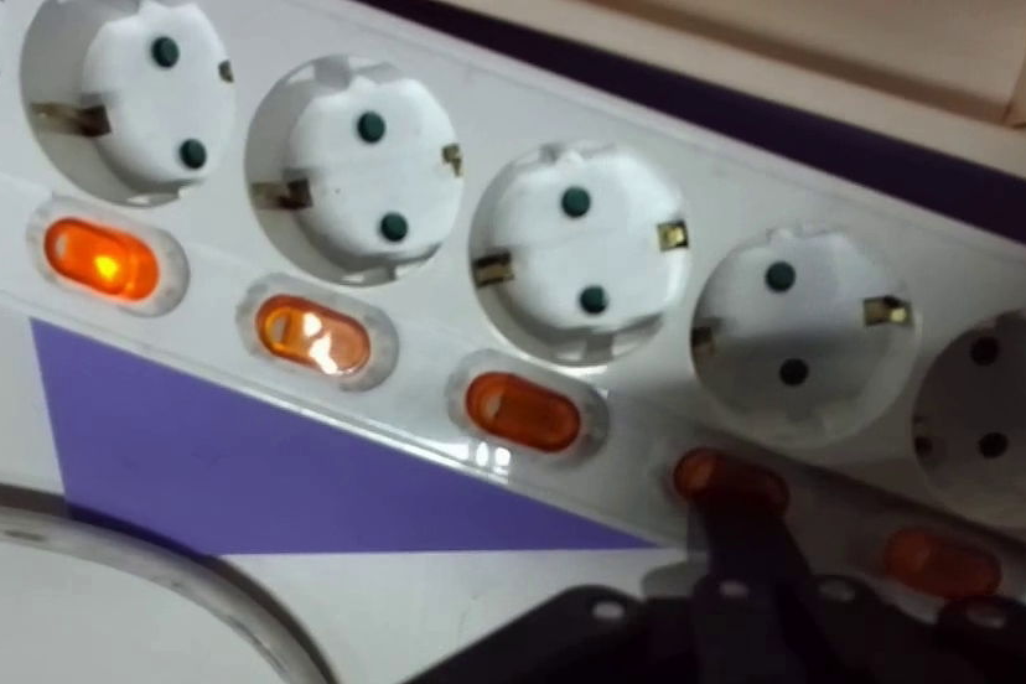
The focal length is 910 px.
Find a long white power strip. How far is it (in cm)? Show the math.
Pixel: (879, 363)
Endpoints: (493, 480), (626, 102)
Size in pixels = √((626 - 493)² + (480 - 102)²) = 401 px
Actual size ≈ 7.2 cm
Distance = focal length · actual size / size in pixels = 910 · 7.2 / 401 = 16.3 cm
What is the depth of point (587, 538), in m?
0.21
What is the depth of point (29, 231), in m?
0.17
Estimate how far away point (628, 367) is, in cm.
16.5
